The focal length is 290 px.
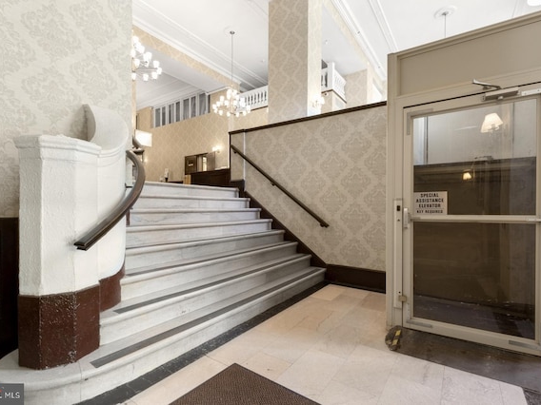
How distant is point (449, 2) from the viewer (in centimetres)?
611

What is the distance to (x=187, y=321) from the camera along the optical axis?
7.59ft

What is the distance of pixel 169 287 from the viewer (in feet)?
8.42

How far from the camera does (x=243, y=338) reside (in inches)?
94.2

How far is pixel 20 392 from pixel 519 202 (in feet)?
11.2

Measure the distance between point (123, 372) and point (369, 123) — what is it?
3.58 m

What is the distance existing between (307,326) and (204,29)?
768 cm

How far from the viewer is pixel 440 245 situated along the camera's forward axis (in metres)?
2.53

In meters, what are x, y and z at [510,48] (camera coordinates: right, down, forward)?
(1.73, -1.11, 2.12)

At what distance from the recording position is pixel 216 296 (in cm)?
272

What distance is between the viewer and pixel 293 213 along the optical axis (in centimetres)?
437

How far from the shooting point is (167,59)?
26.3 ft

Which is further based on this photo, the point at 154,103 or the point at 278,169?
the point at 154,103

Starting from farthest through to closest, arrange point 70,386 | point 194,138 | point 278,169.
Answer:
1. point 194,138
2. point 278,169
3. point 70,386

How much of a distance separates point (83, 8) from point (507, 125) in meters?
3.57

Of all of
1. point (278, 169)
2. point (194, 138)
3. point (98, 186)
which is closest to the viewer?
point (98, 186)

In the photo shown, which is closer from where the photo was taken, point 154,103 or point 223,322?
point 223,322

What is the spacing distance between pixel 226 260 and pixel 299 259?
120cm

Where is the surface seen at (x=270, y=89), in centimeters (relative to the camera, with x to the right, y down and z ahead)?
(-2, -211, 537)

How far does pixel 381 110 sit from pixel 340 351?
2790 mm

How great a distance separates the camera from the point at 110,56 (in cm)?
260

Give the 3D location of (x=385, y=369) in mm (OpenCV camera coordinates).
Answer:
(786, 1149, 1995)

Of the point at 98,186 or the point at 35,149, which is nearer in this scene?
the point at 35,149
